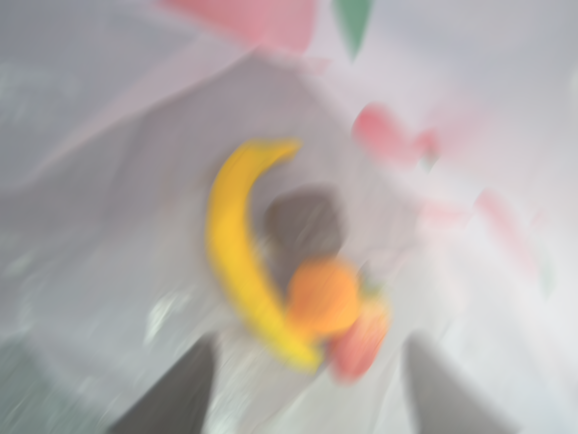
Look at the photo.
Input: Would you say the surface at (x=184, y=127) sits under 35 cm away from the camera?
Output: yes
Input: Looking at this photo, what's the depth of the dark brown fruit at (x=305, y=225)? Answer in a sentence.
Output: The estimated depth of the dark brown fruit at (x=305, y=225) from the camera is 17.8 cm.
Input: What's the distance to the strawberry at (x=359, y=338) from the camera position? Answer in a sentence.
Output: The image puts the strawberry at (x=359, y=338) at a depth of 19.5 cm.
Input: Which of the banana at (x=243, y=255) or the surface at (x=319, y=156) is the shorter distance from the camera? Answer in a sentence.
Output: Comparing how far the banana at (x=243, y=255) and the surface at (x=319, y=156) are from the camera, the nearer is the banana at (x=243, y=255).
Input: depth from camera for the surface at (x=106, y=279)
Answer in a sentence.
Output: Measured from the camera, the surface at (x=106, y=279) is 17.1 cm away.
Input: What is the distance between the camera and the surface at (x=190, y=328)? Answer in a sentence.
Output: Relative to the camera, the surface at (x=190, y=328) sits at a depth of 18.9 cm.
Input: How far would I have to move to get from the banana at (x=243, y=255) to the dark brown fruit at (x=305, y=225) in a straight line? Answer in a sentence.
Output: In the real scene, the banana at (x=243, y=255) and the dark brown fruit at (x=305, y=225) are separated by 4.8 cm, point to point.
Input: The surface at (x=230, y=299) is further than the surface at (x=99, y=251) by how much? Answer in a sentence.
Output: The front-to-back separation from the surface at (x=99, y=251) back to the surface at (x=230, y=299) is 2.9 cm.
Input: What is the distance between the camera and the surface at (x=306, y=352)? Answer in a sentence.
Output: The camera is separated from the surface at (x=306, y=352) by 19.4 cm.
